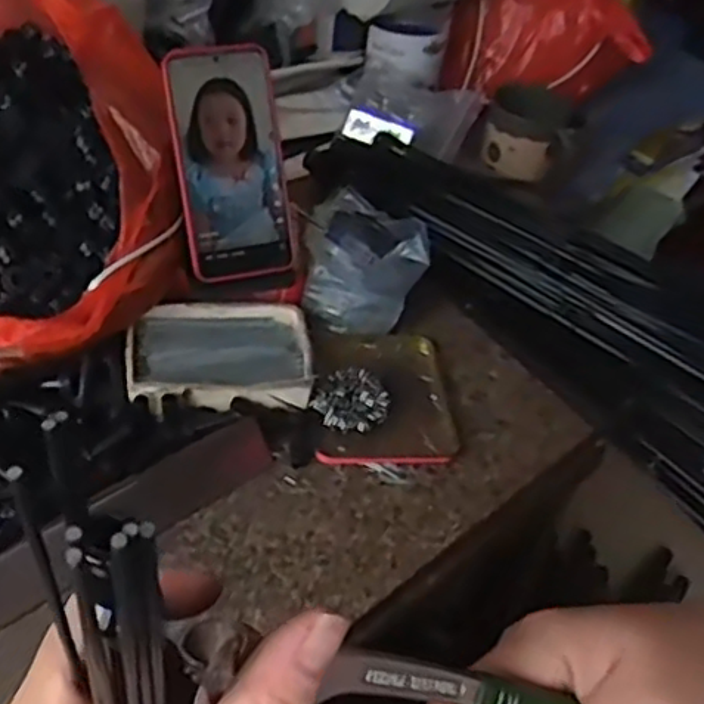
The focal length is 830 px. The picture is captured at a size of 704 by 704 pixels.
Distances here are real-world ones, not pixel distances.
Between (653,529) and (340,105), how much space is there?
941mm

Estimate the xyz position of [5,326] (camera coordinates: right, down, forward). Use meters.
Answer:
(-0.215, -0.015, 0.497)

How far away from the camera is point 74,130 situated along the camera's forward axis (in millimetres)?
565

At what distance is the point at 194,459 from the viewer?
538mm

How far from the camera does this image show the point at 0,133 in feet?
1.80

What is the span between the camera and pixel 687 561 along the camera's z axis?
141.8 cm

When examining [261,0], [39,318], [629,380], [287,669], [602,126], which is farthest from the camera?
[602,126]

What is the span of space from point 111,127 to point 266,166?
0.11 meters

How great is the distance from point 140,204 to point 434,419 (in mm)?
260

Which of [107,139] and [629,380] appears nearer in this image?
[107,139]

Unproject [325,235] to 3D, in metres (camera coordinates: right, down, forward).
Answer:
(-0.022, -0.094, 0.667)

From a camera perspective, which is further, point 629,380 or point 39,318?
point 629,380

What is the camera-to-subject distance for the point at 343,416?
0.58 m

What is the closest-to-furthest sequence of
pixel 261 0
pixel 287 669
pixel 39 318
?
1. pixel 287 669
2. pixel 39 318
3. pixel 261 0

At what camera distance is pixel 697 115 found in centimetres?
122.8

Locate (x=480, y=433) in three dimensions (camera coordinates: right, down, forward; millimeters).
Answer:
(91, 58, 604)

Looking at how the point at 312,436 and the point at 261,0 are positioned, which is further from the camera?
the point at 261,0

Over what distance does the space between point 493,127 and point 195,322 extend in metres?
0.43

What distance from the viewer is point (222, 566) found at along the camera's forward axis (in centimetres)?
50.5

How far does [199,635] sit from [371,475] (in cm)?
33.8

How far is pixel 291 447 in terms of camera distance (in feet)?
1.86

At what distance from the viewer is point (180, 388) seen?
55.1cm

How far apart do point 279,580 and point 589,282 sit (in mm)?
341
